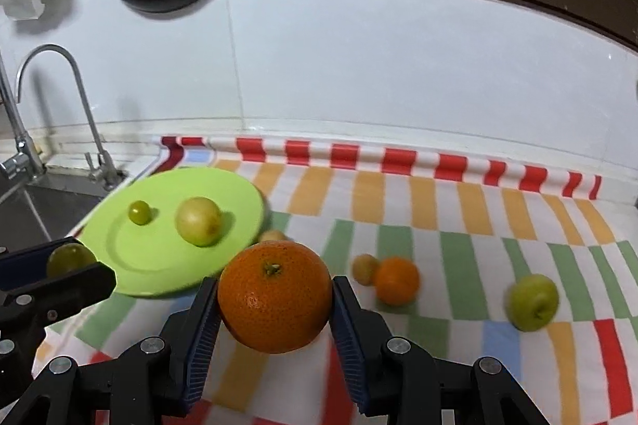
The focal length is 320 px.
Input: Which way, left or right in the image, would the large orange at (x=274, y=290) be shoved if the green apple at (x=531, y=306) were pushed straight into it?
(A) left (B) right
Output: A
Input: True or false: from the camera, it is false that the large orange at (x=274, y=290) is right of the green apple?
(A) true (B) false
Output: A
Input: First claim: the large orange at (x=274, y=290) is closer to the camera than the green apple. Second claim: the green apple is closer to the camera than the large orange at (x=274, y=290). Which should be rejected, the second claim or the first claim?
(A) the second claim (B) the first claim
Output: A
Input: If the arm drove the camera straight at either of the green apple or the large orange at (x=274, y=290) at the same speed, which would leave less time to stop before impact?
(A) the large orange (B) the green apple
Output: A
